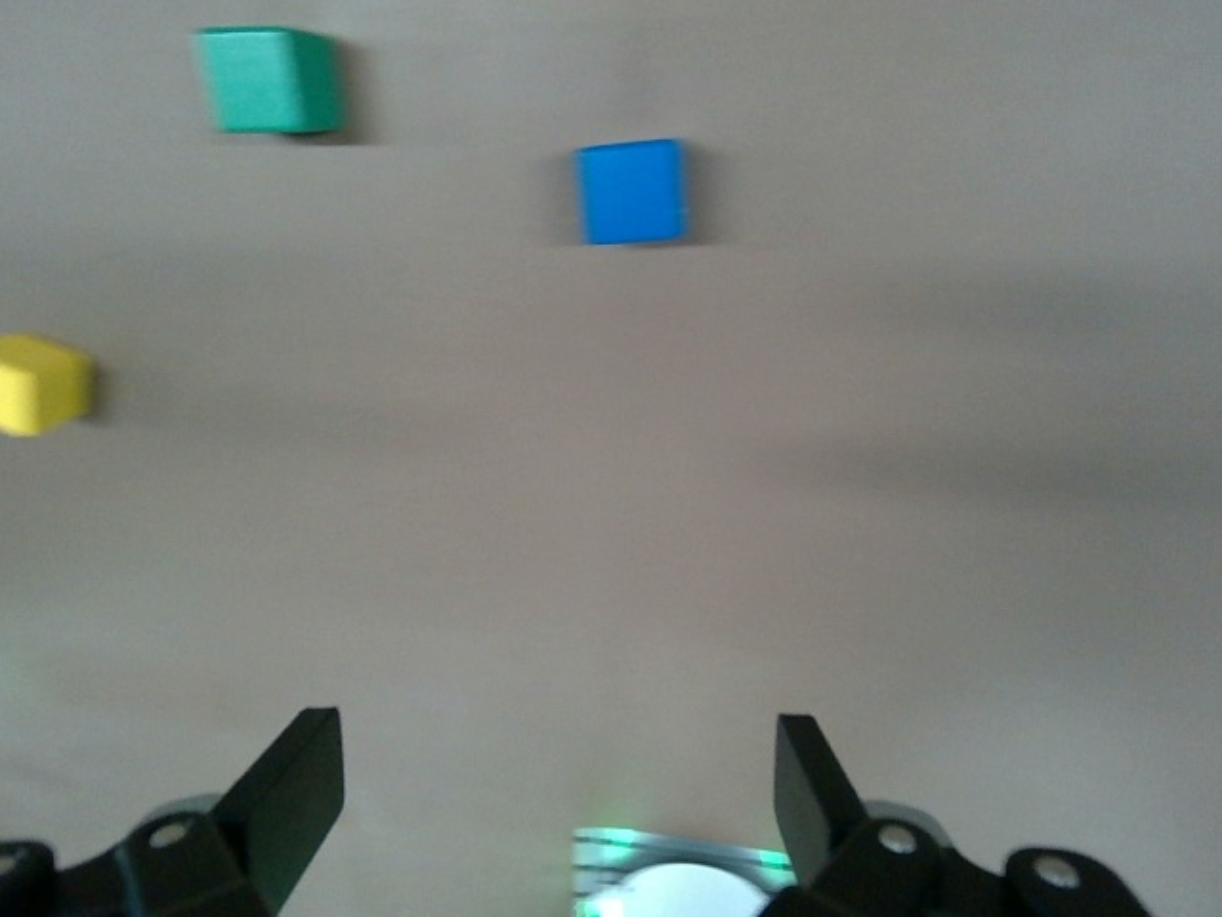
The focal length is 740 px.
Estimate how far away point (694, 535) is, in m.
0.51
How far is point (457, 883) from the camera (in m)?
0.70
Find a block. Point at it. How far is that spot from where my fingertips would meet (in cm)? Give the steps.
Where the fingertips would meet: at (567, 730), depth ~ 16.4 cm
Block: at (270, 75), depth ~ 37.5 cm
Ahead = object depth - fingertip depth = 37.5 - 16.4 = 21.1 cm
Right of the fingertips ~ -16.6 cm
Down from the fingertips ~ -25.7 cm
Total distance = sqrt(ahead**2 + right**2 + down**2) = sqrt(21.1**2 + (-16.6)**2 + (-25.7)**2) = 37.2 cm
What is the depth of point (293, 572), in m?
0.57
